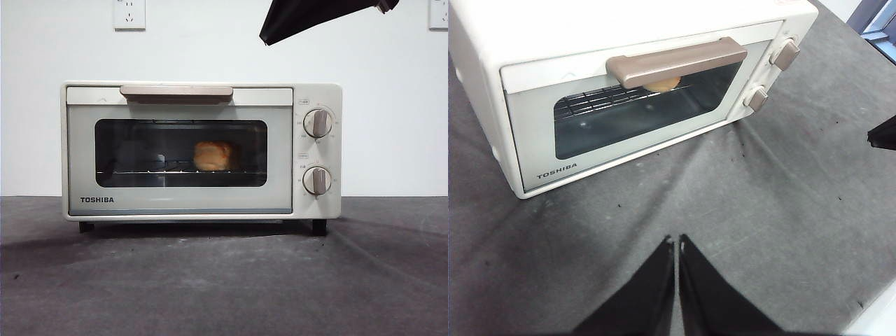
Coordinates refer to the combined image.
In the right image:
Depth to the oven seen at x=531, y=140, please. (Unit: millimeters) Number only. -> 274
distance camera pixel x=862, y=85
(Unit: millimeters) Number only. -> 725
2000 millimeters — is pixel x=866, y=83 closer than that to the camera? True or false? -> True
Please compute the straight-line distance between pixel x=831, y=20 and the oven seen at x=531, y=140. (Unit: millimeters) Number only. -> 903
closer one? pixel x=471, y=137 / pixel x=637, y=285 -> pixel x=637, y=285
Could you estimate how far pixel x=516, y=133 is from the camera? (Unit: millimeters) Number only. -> 258
